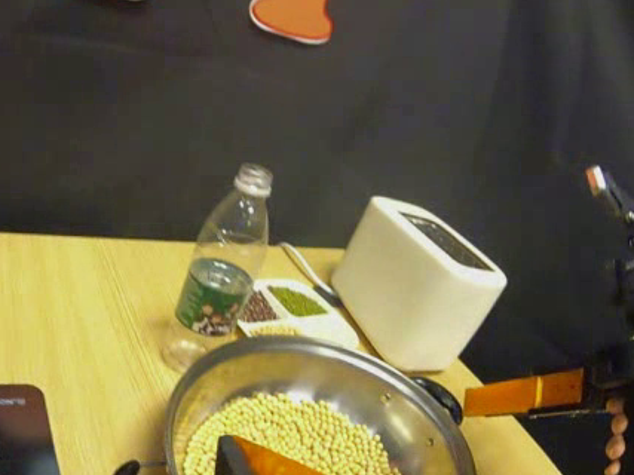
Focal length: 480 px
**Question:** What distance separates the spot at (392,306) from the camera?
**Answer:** Maybe 616 millimetres.

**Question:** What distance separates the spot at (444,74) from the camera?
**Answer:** Maybe 747 millimetres.

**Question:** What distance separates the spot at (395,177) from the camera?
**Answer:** Maybe 825 millimetres.

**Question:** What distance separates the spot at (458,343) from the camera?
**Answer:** Maybe 614 millimetres.

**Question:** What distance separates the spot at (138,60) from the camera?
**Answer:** Maybe 538 millimetres.

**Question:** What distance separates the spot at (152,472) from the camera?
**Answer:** Maybe 312 millimetres.

